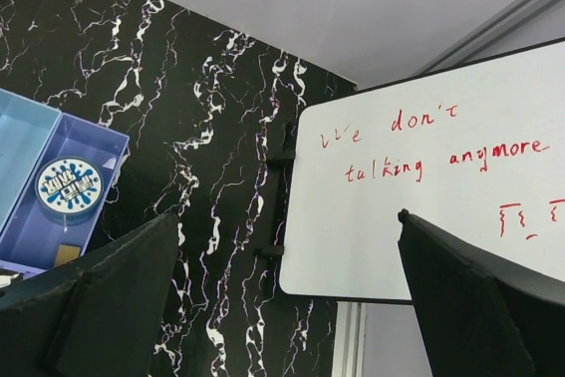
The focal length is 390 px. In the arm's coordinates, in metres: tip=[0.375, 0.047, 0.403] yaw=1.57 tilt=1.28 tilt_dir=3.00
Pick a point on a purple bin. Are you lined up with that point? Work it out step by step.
Purple bin: at (32, 237)
Going straight down, the gripper lands at: (152, 293)
Gap right in the picture ≈ -0.137 m
Gap up in the picture ≈ 0.055 m
Picture right, in the arm's axes = (cos(yaw), sin(yaw)) = (cos(1.57), sin(1.57)) = (0.001, 1.000)
Picture up, in the arm's axes = (-sin(yaw), cos(yaw)) = (-1.000, 0.001)
Move = gap right × picture right + gap up × picture up = -0.137 × (0.001, 1.000) + 0.055 × (-1.000, 0.001) = (-0.055, -0.137) m
New position = tip + move = (0.375, 0.047) + (-0.055, -0.137) = (0.320, -0.090) m
Length of the move = √((-0.055)² + (-0.137)²) = 0.148 m
Lined up (within 0.02 m)? 0.148 ≥ 0.02, so no
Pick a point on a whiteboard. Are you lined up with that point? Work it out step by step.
Whiteboard: at (523, 199)
Going straight down, the gripper lands at: (152, 293)
Gap right in the picture ≈ 0.318 m
Gap up in the picture ≈ 0.081 m
Picture right, in the arm's axes = (cos(yaw), sin(yaw)) = (cos(1.57), sin(1.57)) = (0.001, 1.000)
Picture up, in the arm's axes = (-sin(yaw), cos(yaw)) = (-1.000, 0.001)
Move = gap right × picture right + gap up × picture up = 0.318 × (0.001, 1.000) + 0.081 × (-1.000, 0.001) = (-0.081, 0.318) m
New position = tip + move = (0.375, 0.047) + (-0.081, 0.318) = (0.294, 0.365) m
Length of the move = √((-0.081)² + 0.318²) = 0.328 m
Lined up (within 0.02 m)? 0.328 ≥ 0.02, so no
